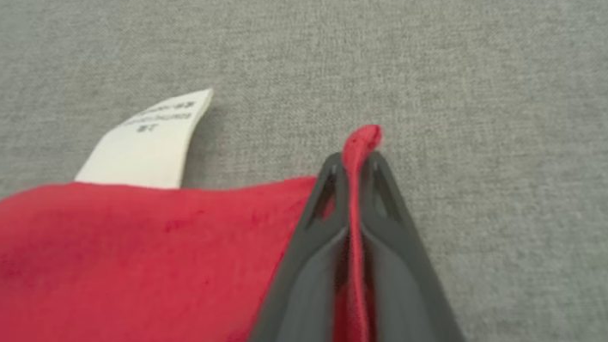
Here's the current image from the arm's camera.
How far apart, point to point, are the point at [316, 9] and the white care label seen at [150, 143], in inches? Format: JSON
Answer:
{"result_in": 2.8}
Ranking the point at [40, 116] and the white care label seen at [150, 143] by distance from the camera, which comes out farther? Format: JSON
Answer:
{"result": "point at [40, 116]"}
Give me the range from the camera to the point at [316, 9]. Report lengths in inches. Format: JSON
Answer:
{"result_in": 5.6}
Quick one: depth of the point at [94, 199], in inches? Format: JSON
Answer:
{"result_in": 4.1}
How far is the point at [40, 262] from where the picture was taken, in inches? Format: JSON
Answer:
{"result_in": 4.0}
